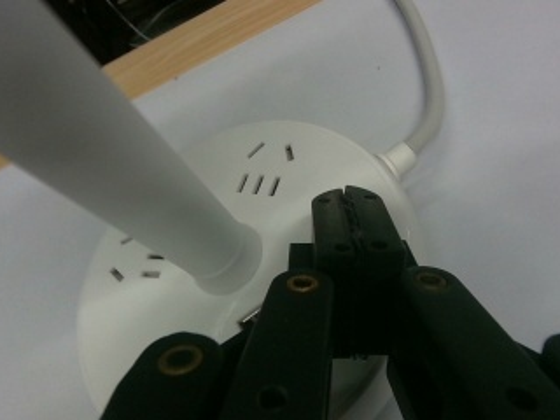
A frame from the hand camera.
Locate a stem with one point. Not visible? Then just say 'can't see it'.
[97, 142]
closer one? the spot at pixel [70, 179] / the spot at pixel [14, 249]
Pretty sure it's the spot at pixel [70, 179].
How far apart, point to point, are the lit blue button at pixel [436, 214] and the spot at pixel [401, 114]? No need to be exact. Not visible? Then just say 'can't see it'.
can't see it
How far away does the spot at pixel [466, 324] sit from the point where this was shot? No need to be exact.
It's 6 cm away.
